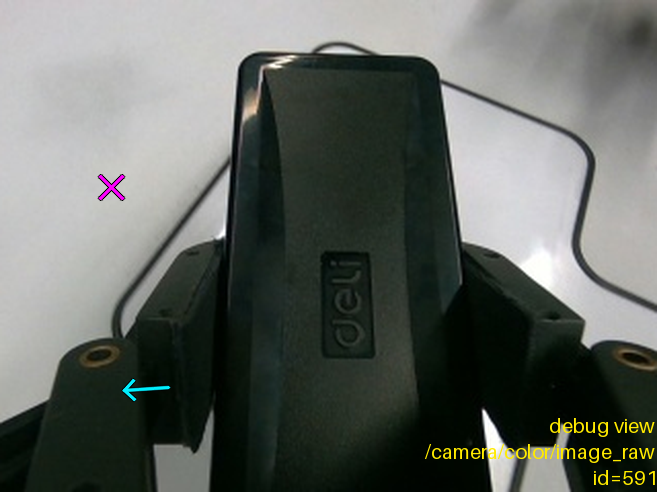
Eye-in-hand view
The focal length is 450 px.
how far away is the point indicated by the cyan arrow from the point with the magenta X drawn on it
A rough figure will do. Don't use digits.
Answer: seventeen centimetres
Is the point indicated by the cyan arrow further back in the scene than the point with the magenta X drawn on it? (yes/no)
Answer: no
